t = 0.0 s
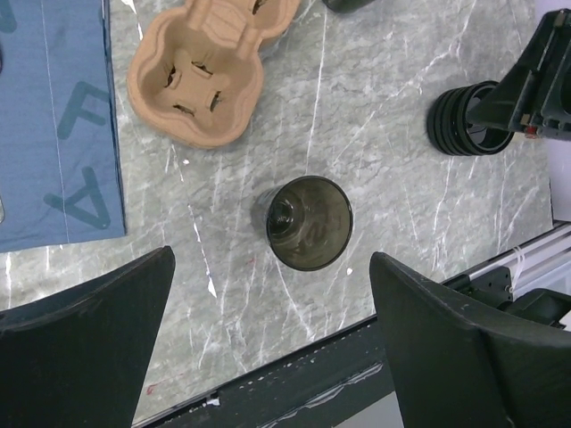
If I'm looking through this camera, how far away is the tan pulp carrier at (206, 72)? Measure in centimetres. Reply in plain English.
It's 33.7 centimetres away.
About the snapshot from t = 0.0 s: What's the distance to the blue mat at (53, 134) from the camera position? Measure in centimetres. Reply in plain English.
I'd estimate 31.4 centimetres.
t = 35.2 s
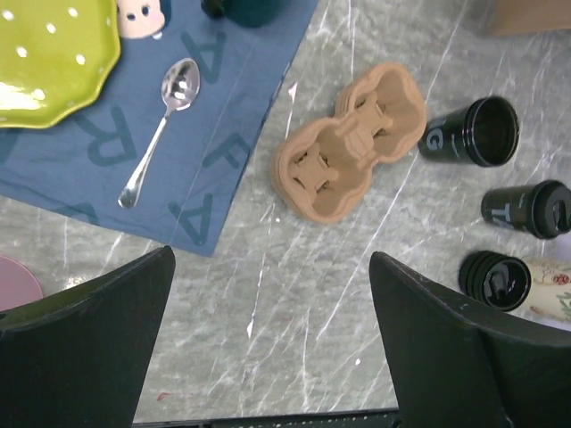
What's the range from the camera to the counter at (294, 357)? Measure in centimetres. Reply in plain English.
Approximately 46.4 centimetres.
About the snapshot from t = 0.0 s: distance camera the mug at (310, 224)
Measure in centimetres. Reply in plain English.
I'd estimate 40.0 centimetres.
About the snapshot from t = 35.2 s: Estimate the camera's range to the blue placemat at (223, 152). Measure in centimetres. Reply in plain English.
Estimated at 40.4 centimetres.
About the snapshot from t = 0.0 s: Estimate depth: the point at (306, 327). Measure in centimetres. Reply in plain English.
Roughly 43.9 centimetres.
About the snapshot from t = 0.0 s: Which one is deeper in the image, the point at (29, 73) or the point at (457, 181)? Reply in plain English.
The point at (457, 181) is further.
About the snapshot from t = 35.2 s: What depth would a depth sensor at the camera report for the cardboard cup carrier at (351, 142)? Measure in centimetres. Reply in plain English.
39.7 centimetres from the camera.
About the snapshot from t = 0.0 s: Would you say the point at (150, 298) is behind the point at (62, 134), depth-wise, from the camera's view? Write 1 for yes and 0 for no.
0
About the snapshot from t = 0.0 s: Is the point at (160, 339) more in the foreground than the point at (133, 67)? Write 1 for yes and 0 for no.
0
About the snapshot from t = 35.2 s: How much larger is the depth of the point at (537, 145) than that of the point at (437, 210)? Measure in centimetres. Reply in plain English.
8.9 centimetres farther.
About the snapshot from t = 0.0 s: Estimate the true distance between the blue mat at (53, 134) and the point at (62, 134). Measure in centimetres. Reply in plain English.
Looks like 0.6 centimetres.
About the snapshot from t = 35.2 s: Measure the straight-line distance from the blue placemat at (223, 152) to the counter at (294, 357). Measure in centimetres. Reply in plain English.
28.2 centimetres
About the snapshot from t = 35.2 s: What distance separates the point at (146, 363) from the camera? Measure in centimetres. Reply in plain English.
Approximately 12.5 centimetres.
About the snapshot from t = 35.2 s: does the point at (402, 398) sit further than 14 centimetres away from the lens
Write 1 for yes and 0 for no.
0
